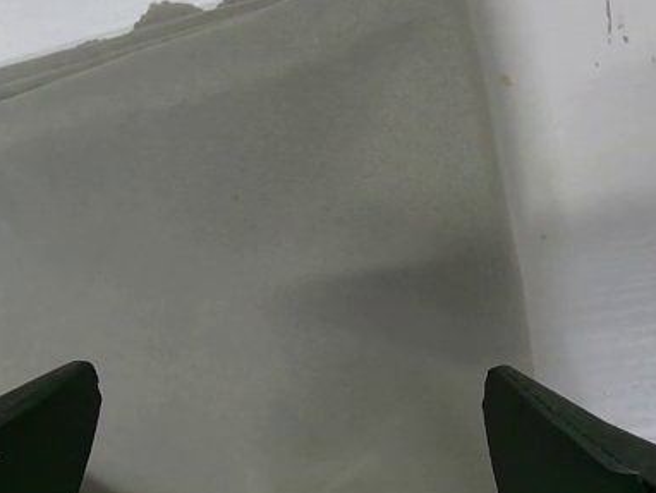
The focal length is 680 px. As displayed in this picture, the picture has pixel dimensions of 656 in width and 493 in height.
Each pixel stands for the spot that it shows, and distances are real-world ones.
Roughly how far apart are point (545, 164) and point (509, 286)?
41 mm

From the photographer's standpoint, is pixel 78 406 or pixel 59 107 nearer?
pixel 78 406

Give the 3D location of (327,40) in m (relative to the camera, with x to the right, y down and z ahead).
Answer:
(0.000, -0.060, 0.200)

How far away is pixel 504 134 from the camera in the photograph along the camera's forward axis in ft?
0.702

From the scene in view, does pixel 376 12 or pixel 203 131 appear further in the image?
pixel 203 131

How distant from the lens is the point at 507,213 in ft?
0.661

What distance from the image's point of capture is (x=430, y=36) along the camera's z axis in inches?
7.56

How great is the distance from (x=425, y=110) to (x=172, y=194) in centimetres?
8.6

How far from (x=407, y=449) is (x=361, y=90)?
115mm

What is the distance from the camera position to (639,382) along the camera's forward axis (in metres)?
0.212

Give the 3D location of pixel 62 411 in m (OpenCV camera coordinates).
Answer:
(-0.052, 0.032, 0.129)

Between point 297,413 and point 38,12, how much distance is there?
0.168m

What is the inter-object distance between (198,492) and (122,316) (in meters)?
0.069

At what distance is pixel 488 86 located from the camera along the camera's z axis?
0.214 meters

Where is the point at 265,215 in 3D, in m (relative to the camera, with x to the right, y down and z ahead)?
(-0.020, -0.010, 0.217)

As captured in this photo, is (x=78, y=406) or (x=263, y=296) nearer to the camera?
(x=78, y=406)

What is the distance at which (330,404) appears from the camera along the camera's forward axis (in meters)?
0.223

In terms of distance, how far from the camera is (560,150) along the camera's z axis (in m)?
0.211

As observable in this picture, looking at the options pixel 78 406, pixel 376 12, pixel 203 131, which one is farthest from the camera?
pixel 203 131

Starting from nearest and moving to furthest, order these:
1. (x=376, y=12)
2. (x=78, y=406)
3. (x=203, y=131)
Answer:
(x=78, y=406)
(x=376, y=12)
(x=203, y=131)

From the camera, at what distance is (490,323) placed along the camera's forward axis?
204 millimetres

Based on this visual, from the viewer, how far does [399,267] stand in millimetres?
209

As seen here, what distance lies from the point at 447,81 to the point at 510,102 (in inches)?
1.18
